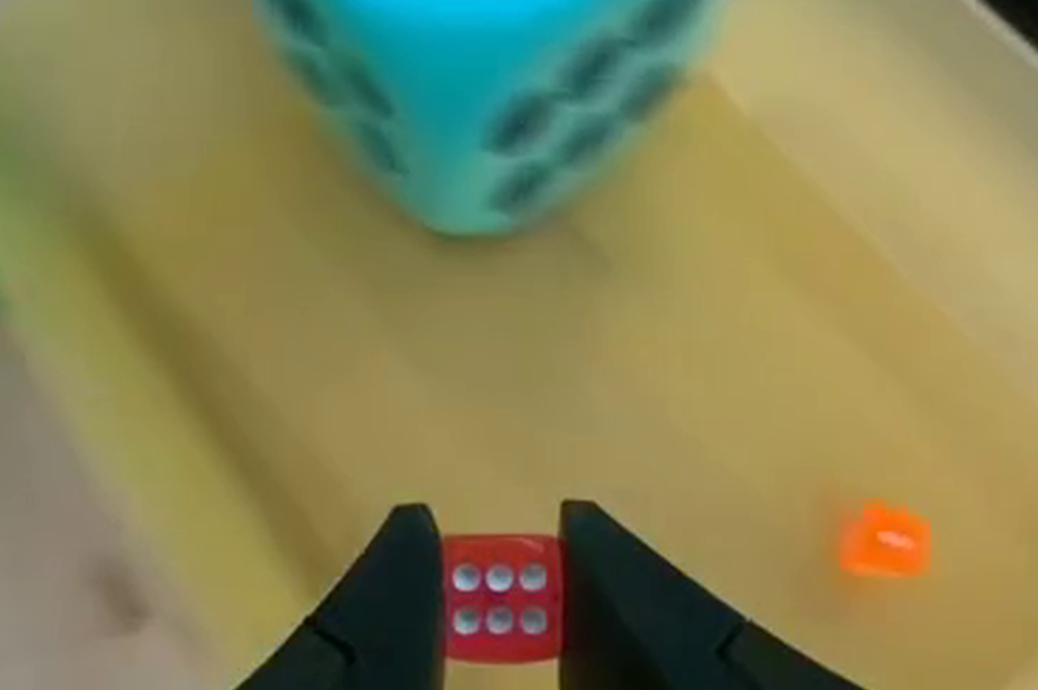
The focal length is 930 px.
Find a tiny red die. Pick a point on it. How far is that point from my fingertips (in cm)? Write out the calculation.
Where the fingertips would meet: pixel (519, 564), depth ≈ 10.9 cm
Tiny red die: pixel (499, 600), depth ≈ 10.3 cm
Ahead = object depth - fingertip depth = 10.3 - 10.9 = -0.6 cm
Right of the fingertips ≈ -0.3 cm
Down from the fingertips ≈ 0.3 cm
Distance = sqrt(ahead^2 + right^2 + down^2) = sqrt((-0.6)^2 + (-0.3)^2 + 0.3^2) = 0.7 cm
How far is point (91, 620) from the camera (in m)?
0.232
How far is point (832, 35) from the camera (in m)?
0.252
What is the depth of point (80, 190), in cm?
25.9
